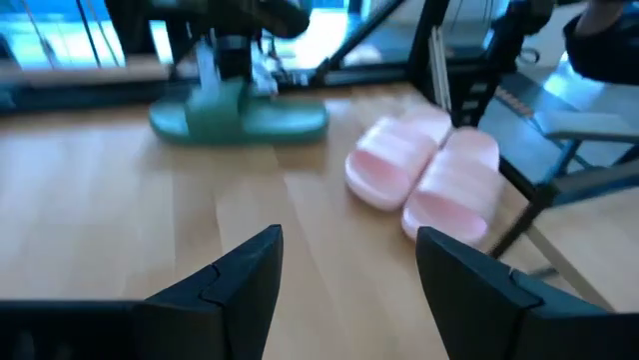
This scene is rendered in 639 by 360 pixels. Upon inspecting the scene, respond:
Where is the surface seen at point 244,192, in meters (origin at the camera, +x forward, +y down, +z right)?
(0.420, 0.012, -0.102)

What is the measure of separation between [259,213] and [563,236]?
0.302 m

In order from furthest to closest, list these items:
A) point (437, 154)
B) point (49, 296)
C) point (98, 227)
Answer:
point (437, 154) → point (98, 227) → point (49, 296)

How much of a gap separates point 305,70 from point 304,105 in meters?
0.121

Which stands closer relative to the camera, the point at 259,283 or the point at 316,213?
the point at 259,283

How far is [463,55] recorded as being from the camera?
2.371ft

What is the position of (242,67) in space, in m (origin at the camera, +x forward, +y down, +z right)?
(0.543, -0.195, -0.136)

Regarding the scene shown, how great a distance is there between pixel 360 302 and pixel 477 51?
26.42 inches

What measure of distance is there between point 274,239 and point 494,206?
36.0 centimetres

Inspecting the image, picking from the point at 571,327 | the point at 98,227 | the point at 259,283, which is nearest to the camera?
the point at 571,327

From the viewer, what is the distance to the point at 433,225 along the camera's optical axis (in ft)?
1.233

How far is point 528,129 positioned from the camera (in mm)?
2126

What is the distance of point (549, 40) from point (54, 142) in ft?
11.593

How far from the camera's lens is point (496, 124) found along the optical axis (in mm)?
2150

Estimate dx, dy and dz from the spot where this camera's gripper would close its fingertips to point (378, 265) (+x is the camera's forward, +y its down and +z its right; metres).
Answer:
(0.253, 0.073, 0.053)

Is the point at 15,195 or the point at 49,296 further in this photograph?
the point at 15,195

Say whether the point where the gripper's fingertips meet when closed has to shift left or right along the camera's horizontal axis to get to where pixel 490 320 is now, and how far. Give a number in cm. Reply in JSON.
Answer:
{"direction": "right", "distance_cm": 2.5}

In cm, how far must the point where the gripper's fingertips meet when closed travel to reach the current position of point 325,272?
25.3

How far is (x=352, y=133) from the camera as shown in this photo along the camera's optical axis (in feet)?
1.748

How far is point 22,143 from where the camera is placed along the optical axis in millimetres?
445

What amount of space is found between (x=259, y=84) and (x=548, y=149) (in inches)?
81.66

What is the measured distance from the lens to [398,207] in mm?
426

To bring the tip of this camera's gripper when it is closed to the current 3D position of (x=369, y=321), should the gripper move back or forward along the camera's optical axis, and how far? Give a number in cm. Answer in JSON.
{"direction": "forward", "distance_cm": 20.7}

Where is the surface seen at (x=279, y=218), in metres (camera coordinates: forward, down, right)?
(0.395, 0.043, -0.053)

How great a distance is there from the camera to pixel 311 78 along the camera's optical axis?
59.9 cm

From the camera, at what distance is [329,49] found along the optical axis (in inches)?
23.22

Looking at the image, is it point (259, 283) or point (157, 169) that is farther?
point (157, 169)
